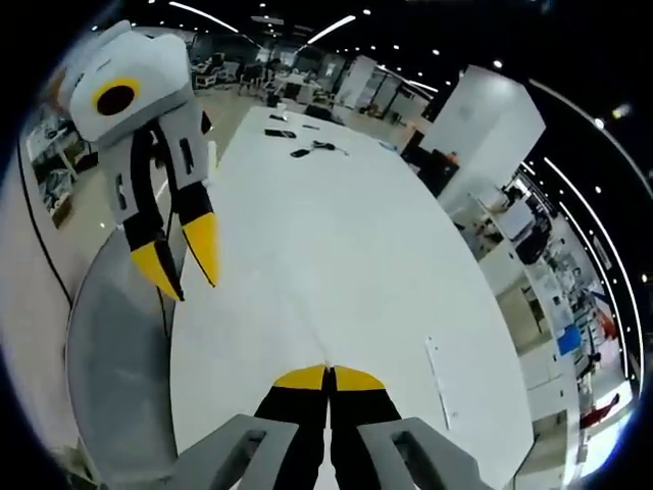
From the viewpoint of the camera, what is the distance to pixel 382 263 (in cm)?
61.6

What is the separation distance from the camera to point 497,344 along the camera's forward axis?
2.005 ft

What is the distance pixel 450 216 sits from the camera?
8.009ft

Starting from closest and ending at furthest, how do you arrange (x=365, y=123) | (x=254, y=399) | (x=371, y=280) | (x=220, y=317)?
(x=254, y=399)
(x=220, y=317)
(x=371, y=280)
(x=365, y=123)

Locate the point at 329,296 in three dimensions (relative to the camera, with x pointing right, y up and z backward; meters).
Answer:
(0.003, -0.080, -0.480)

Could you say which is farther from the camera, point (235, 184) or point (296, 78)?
point (296, 78)

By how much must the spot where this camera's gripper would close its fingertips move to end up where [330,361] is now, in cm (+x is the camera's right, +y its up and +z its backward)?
(-0.7, -14.0, -25.9)

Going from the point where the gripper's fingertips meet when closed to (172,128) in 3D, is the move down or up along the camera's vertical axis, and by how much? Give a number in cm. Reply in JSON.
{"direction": "up", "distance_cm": 14.1}

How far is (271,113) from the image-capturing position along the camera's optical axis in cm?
118.0

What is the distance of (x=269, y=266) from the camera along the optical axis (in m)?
0.469

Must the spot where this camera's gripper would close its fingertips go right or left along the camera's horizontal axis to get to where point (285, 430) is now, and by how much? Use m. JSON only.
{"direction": "left", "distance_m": 0.024}

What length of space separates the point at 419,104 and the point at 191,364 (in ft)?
20.912

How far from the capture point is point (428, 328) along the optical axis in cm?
53.2

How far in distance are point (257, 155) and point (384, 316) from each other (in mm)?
734

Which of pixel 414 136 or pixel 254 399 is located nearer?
pixel 254 399

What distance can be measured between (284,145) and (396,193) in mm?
587

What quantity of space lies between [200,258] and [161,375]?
1.017 feet

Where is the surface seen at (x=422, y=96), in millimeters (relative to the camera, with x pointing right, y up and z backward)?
(2500, 4321, -4004)

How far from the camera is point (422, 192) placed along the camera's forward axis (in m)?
1.180

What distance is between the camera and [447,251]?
840 mm

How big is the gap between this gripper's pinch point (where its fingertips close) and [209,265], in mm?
105

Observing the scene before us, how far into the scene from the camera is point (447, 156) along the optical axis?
214.8 centimetres

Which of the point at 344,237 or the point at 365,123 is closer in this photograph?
the point at 344,237

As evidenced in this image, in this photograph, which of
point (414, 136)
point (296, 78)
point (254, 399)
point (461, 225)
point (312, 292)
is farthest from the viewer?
point (296, 78)

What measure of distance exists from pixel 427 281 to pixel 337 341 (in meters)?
0.399

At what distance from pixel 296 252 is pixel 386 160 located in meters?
1.101

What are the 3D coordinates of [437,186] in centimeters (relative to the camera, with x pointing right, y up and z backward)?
(133.5, 91.1, -227.0)
